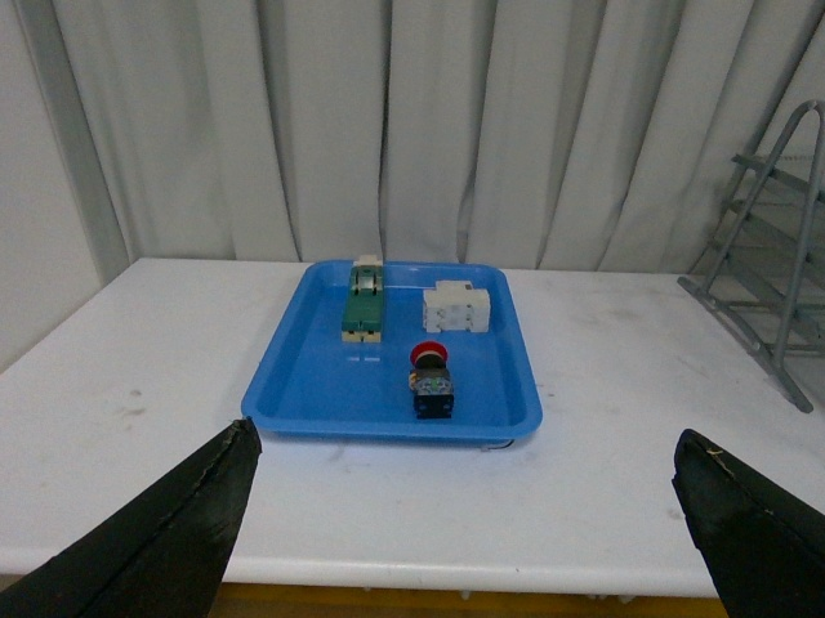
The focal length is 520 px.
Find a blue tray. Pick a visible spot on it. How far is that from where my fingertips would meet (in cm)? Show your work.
Where the fingertips would meet: at (457, 424), depth ≈ 10.2 cm
Blue tray: at (321, 380), depth ≈ 53.1 cm
Ahead = object depth - fingertip depth = 53.1 - 10.2 = 42.9 cm
Right of the fingertips ≈ -10.2 cm
Down from the fingertips ≈ 4.4 cm
Total distance = √(ahead² + right² + down²) = √(42.9² + (-10.2)² + 4.4²) = 44.3 cm
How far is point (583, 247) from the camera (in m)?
0.73
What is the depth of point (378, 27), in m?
0.57
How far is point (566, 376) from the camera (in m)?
0.55
